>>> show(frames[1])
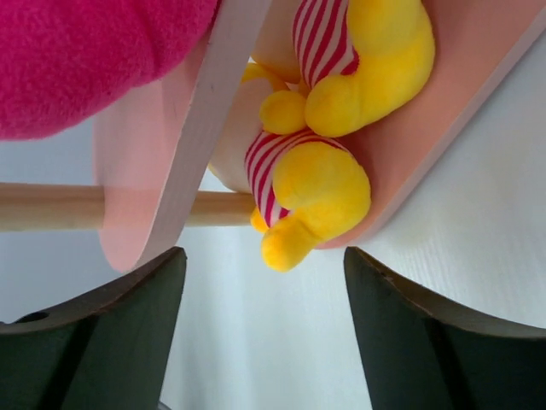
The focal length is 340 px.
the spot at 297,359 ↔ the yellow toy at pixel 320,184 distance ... 22.7 centimetres
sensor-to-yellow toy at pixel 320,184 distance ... 21.0 centimetres
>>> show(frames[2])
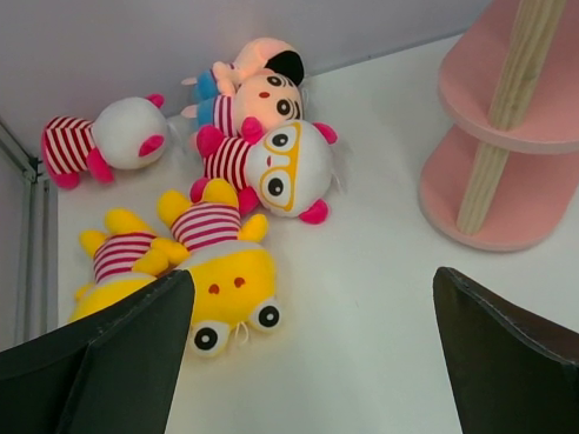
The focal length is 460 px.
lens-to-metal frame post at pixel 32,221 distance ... 71.0 centimetres
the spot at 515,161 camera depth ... 59.4 centimetres
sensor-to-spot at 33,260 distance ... 66.2 centimetres
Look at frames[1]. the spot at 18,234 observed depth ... 67.6 centimetres
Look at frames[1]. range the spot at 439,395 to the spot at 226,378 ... 46.4 centimetres
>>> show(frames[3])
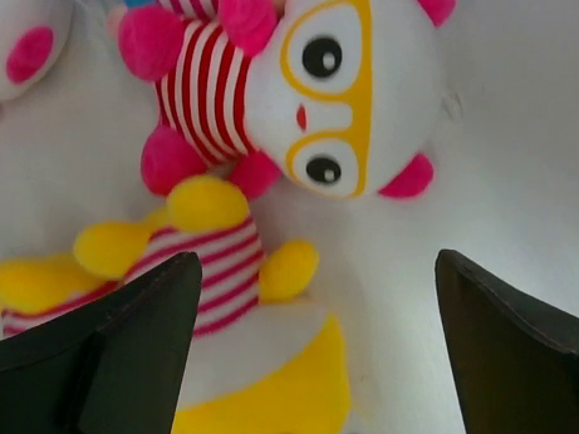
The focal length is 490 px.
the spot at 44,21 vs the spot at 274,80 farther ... the spot at 44,21
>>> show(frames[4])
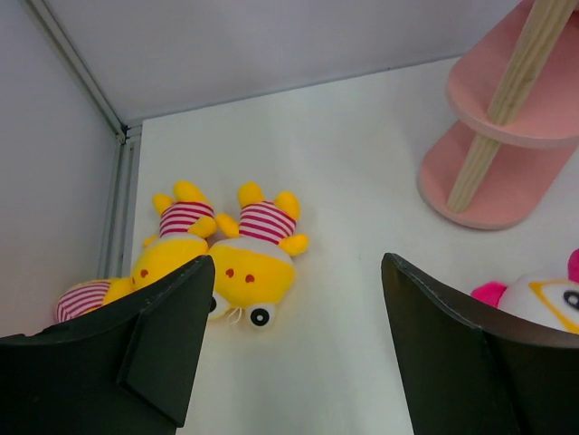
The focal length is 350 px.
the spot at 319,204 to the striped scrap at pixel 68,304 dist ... 39.0 centimetres
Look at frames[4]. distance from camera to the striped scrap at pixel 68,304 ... 47.3 centimetres
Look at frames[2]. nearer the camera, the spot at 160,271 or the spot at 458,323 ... the spot at 458,323
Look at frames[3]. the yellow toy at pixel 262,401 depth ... 25.3 centimetres
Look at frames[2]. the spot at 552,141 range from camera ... 39.0 centimetres
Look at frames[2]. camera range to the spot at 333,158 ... 67.3 centimetres
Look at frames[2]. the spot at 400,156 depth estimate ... 65.9 centimetres
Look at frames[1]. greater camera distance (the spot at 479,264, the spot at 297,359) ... the spot at 297,359
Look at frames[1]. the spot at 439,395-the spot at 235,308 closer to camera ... the spot at 439,395
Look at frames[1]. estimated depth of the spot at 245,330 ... 43.7 centimetres
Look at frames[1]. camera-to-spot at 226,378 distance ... 47.3 centimetres
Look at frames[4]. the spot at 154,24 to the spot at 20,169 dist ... 34.9 centimetres
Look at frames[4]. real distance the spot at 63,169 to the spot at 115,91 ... 24.2 centimetres
